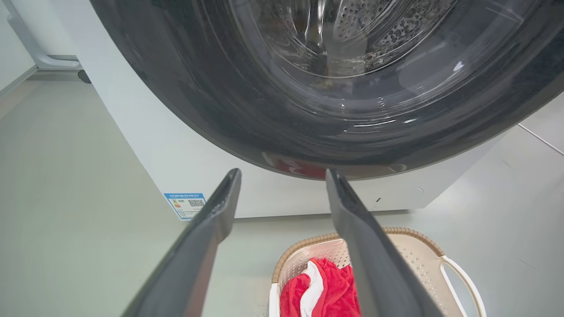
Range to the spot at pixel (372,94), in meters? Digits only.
0.278

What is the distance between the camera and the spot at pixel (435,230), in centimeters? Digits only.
56.1

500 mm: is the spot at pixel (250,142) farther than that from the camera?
no

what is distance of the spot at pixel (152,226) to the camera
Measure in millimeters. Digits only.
482

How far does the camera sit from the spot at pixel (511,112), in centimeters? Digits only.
24.9

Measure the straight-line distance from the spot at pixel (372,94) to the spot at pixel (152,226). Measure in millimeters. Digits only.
509

